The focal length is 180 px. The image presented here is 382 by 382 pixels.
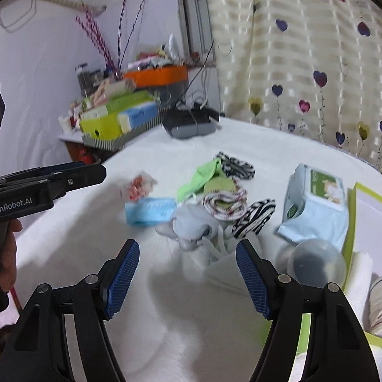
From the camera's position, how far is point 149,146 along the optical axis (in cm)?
48.6

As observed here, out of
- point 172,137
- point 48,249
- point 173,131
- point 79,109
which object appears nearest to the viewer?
point 48,249

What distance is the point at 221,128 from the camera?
1.749ft

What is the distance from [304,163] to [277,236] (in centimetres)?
23.7

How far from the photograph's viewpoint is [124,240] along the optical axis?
9.97 inches

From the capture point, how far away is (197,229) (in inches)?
7.94

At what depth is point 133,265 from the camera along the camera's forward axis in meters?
0.097

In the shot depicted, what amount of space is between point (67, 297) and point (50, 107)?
3.886 feet

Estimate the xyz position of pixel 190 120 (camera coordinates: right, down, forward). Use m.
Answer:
(0.000, -0.195, 0.473)

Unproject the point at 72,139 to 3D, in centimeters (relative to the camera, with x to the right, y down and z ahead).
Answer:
(-61.1, -27.2, 76.3)

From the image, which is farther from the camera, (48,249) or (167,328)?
(48,249)

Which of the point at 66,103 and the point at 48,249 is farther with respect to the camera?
the point at 66,103

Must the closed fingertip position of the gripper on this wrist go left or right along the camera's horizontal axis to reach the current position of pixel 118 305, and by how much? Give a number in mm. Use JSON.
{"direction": "left", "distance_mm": 32}

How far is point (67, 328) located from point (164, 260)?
173 millimetres

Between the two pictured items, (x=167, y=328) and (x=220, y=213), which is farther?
(x=220, y=213)

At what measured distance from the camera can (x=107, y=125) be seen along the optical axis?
535 mm

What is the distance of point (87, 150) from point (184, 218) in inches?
40.39

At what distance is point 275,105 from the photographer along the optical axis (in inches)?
22.92

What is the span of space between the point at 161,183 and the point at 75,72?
106.3cm

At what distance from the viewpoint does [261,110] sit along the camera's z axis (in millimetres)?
618

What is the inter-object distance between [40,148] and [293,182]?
1.227 m

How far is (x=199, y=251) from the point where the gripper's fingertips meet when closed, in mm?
113

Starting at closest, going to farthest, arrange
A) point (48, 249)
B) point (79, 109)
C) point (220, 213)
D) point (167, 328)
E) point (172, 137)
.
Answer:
1. point (167, 328)
2. point (220, 213)
3. point (48, 249)
4. point (172, 137)
5. point (79, 109)

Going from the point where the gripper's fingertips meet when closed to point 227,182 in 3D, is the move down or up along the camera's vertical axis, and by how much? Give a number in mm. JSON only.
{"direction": "up", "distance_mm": 52}

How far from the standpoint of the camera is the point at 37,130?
0.739 metres

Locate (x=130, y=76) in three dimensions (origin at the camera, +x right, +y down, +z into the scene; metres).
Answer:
(-0.286, -0.554, 0.703)

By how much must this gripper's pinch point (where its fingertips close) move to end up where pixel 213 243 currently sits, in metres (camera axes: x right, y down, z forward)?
(0.027, 0.017, 0.065)
